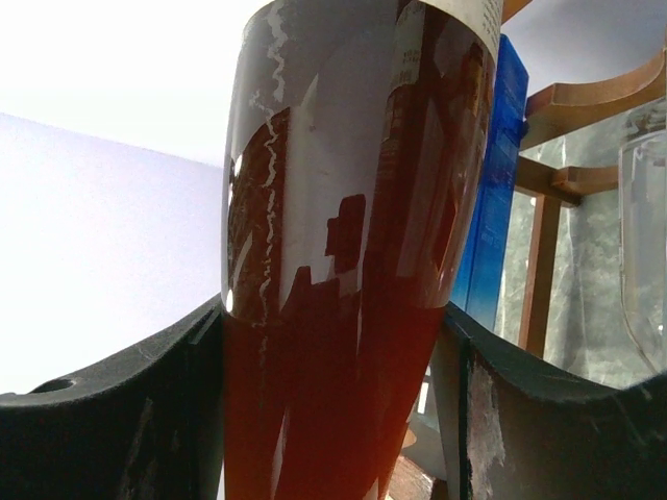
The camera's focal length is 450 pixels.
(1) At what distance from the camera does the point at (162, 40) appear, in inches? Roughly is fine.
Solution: 21
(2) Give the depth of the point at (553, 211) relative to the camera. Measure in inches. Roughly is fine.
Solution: 16
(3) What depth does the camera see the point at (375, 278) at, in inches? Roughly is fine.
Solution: 4
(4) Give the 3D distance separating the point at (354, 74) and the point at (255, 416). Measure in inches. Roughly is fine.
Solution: 3
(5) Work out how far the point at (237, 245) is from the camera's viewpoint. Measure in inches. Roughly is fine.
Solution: 4
